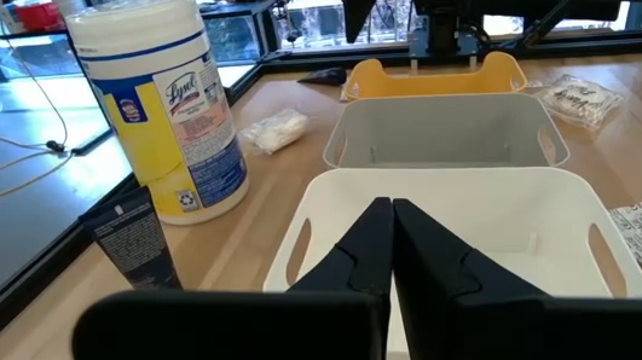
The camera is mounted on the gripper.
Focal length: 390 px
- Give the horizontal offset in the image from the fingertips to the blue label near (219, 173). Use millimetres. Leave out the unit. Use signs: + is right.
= -146
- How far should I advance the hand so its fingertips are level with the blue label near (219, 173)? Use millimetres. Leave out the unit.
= 264
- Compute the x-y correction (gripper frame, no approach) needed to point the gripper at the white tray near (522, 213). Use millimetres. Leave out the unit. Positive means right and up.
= (+115, -90)
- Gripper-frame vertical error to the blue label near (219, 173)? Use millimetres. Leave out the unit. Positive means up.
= -105
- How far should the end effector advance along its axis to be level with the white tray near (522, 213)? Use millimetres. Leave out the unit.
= 159
